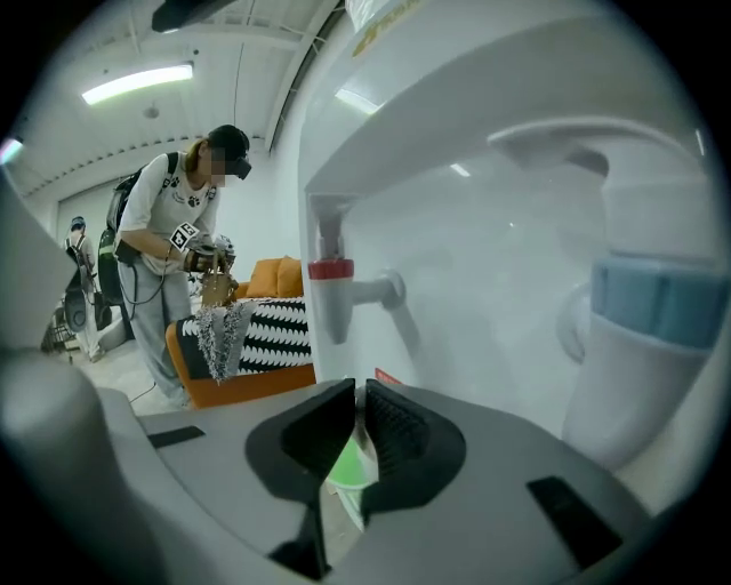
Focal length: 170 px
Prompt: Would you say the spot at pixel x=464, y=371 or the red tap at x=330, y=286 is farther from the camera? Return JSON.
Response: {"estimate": "red tap at x=330, y=286"}

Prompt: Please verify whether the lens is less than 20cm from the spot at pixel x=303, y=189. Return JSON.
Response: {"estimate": true}

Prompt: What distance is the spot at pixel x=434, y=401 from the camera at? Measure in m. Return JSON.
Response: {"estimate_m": 0.075}

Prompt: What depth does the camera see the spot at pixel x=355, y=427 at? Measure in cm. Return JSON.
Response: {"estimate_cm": 9.9}

